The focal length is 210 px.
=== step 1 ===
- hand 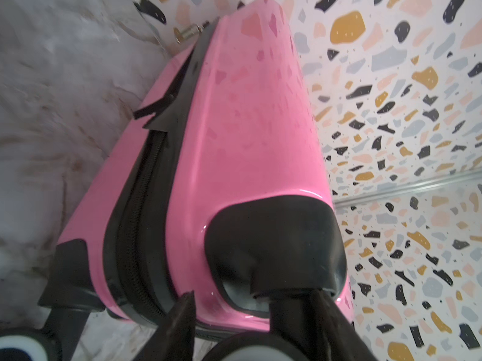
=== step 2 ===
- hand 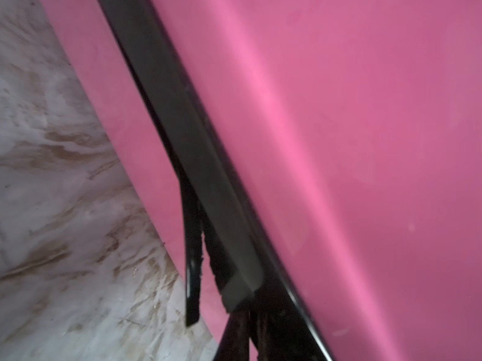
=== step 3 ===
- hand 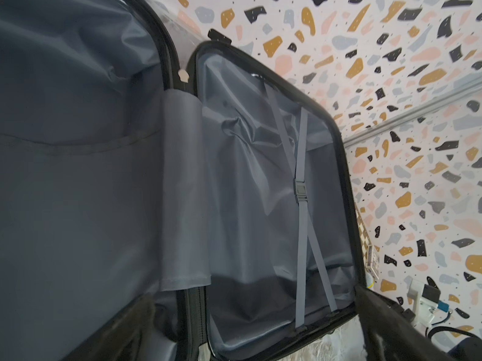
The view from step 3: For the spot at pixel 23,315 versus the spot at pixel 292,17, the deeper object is the spot at pixel 292,17.
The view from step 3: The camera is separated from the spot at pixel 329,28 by 459 mm.
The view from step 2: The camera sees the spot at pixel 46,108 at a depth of 144 mm.
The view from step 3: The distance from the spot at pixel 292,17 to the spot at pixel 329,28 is 91 mm.
